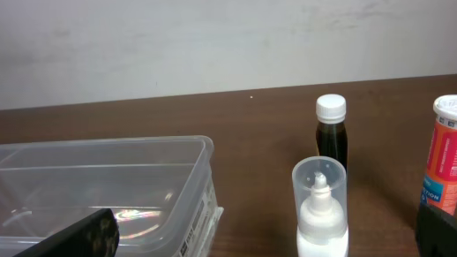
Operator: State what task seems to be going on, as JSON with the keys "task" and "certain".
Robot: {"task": "handling items on a tabletop, possibly picking one up", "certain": false}
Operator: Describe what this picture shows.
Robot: A gripper's view of a brown tabletop against a pale wall, with a clear plastic bin, a dark bottle with a white cap, a white object with a pointed top at a clear cylinder, and a red container with a white lid.
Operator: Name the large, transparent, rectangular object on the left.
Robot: A clear plastic bin
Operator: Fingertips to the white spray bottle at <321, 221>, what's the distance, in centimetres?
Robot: 7.2 cm.
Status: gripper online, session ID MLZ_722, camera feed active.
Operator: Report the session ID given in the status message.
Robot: The session ID is MLZ_722.
